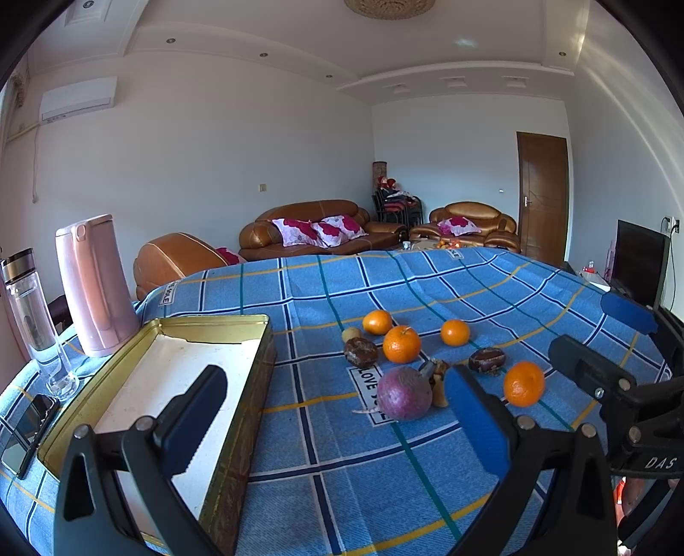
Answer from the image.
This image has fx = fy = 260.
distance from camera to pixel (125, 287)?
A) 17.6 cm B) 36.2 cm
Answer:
B
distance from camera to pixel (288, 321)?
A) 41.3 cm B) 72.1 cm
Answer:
A
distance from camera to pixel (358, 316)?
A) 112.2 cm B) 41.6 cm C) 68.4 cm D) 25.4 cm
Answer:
B
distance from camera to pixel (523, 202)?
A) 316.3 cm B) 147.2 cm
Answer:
A
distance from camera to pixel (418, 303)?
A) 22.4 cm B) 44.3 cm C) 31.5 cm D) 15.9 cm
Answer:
B
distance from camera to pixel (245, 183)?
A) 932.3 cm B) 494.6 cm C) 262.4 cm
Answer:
C
